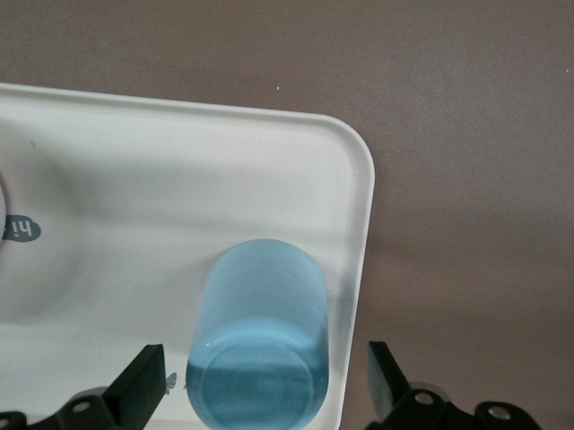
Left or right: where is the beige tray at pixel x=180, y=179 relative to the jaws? left
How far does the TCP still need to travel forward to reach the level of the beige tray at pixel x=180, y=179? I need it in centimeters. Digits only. 3.8
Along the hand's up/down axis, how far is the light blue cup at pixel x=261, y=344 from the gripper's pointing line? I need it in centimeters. 2.2 up
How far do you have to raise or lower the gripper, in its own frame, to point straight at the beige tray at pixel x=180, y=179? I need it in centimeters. 8.1 up
